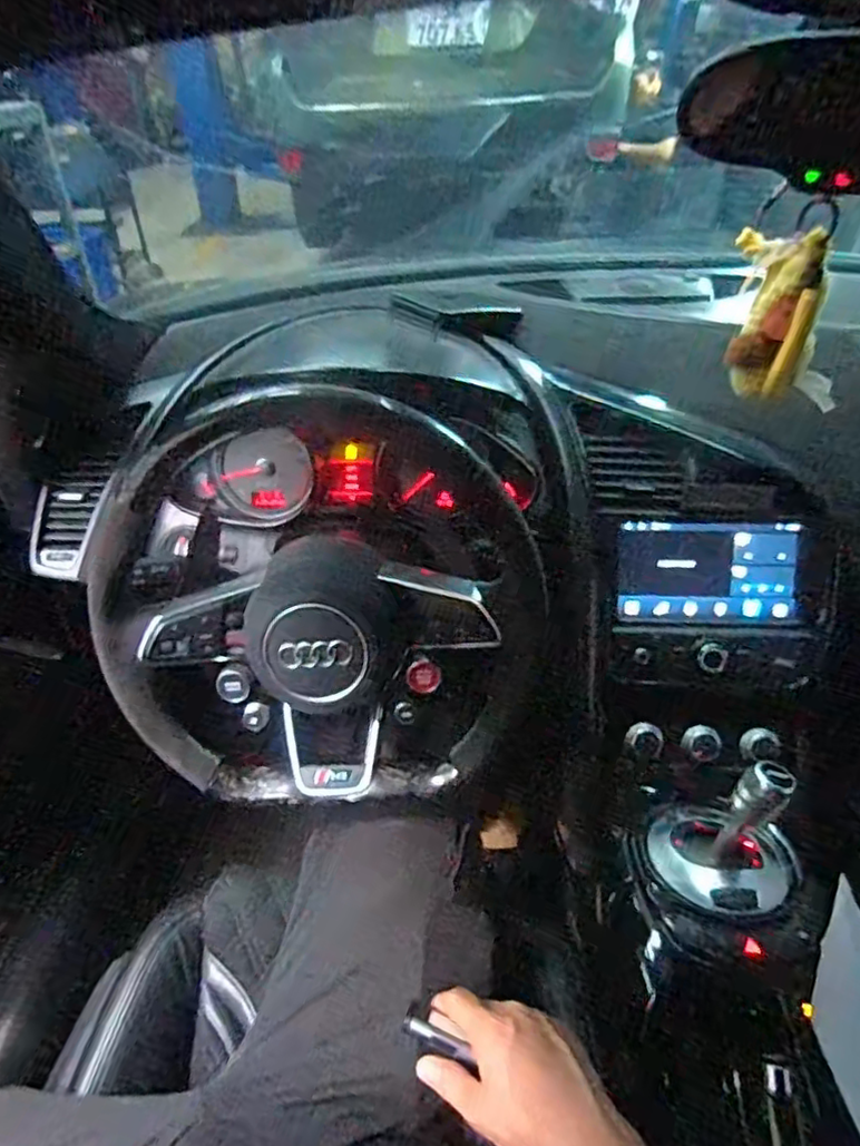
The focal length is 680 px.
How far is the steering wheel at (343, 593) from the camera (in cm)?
57.1
